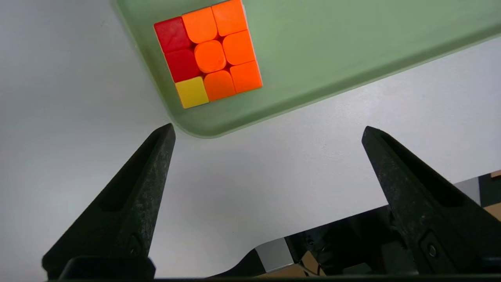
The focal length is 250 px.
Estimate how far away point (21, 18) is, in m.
0.20
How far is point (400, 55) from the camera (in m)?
0.21
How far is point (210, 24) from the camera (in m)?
0.15
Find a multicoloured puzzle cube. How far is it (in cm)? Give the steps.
Pixel: (208, 53)
Opposite edges: (168, 66), (251, 41)
Size in pixels = √((251 − 168)² + (66 − 41)²) = 87 px
Real size ≈ 5.4 cm
Depth = focal length × real size ÷ size in pixels = 250 × 5.4 ÷ 87 = 15.5 cm
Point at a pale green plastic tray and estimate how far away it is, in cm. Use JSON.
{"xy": [352, 47], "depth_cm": 21.1}
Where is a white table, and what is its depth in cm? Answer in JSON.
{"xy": [78, 98], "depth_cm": 22.2}
